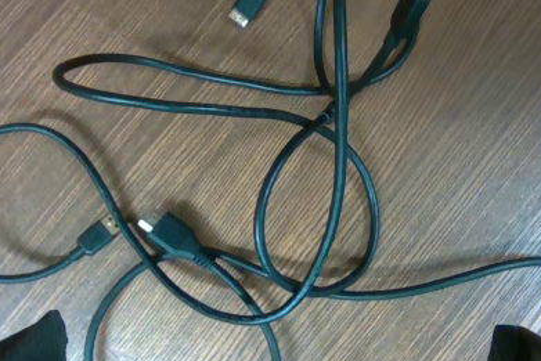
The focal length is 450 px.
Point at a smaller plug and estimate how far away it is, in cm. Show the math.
Position in the image: (169, 231)
Opposite edges: (160, 249), (182, 220)
Size in pixels = √((182 − 160)² + (249 − 220)²) = 36 px
True size ≈ 2.2 cm
Distance from the camera = focal length × true size ÷ size in pixels = 450 × 2.2 ÷ 36 = 27.5 cm
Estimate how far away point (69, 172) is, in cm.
30.3
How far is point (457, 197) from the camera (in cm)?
28.5
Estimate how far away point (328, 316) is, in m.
0.280
